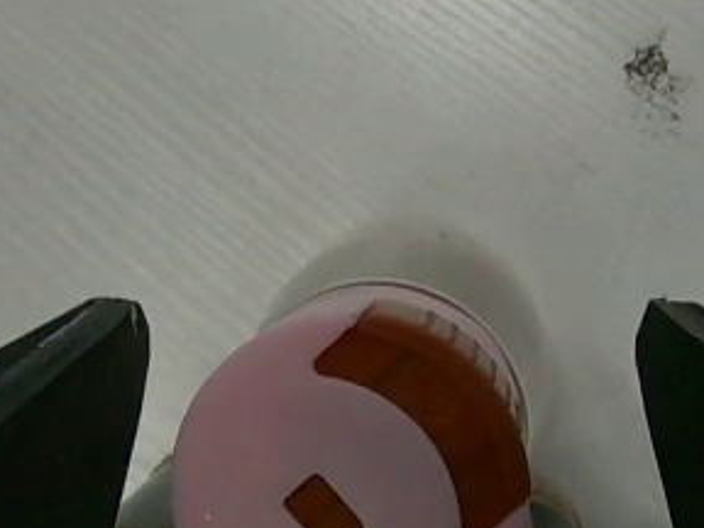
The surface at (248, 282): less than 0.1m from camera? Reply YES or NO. NO
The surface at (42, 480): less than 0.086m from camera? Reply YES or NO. NO
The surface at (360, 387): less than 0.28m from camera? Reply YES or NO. YES
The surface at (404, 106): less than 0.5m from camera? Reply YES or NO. YES
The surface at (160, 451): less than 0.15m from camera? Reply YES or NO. NO
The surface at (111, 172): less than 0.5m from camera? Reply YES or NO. YES
